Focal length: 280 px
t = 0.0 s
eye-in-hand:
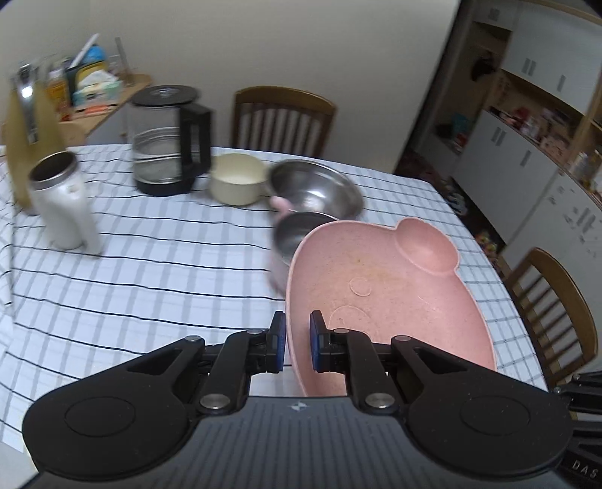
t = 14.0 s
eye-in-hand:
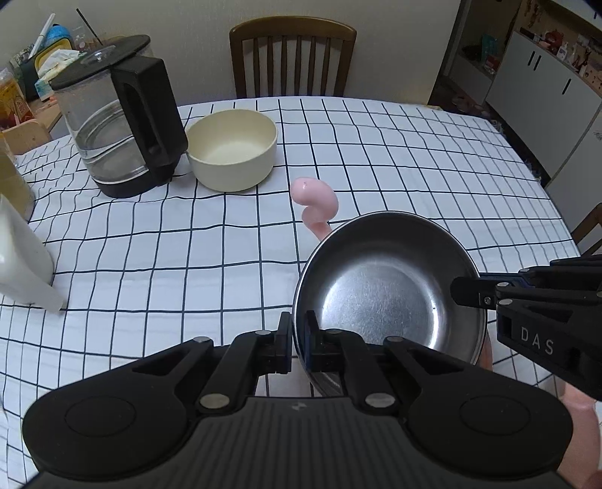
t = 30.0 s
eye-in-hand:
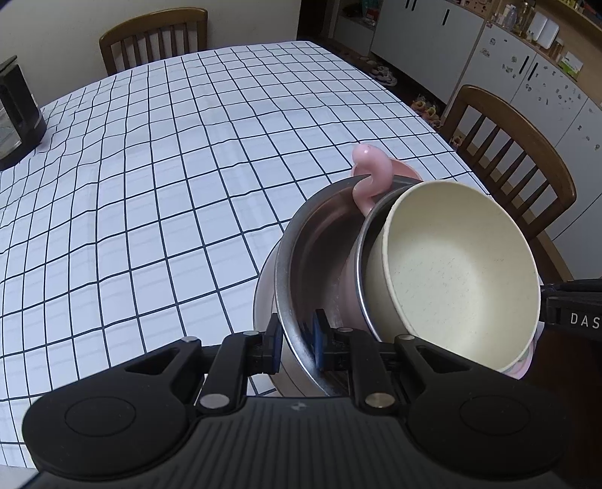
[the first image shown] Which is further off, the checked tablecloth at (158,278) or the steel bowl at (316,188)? steel bowl
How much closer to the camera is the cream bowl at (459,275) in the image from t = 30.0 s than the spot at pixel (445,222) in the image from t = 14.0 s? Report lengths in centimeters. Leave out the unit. 15.5
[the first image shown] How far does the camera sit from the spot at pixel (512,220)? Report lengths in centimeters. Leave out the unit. 175.5
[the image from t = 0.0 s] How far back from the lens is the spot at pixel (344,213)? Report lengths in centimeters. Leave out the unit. 52.1
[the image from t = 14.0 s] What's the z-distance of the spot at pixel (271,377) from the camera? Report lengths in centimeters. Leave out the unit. 22.2
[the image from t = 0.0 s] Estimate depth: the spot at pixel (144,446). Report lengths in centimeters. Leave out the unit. 3.9
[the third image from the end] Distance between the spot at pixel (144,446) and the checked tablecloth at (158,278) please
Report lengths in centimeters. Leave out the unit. 34.9
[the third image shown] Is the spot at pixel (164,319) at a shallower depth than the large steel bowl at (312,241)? No
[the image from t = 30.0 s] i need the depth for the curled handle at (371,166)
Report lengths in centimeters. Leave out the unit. 15.7
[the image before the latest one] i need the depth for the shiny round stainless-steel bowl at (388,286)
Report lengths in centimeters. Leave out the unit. 17.6
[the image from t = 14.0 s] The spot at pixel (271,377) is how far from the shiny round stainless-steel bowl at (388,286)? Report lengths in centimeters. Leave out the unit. 12.5
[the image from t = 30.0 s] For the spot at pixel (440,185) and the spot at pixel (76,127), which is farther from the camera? spot at pixel (76,127)
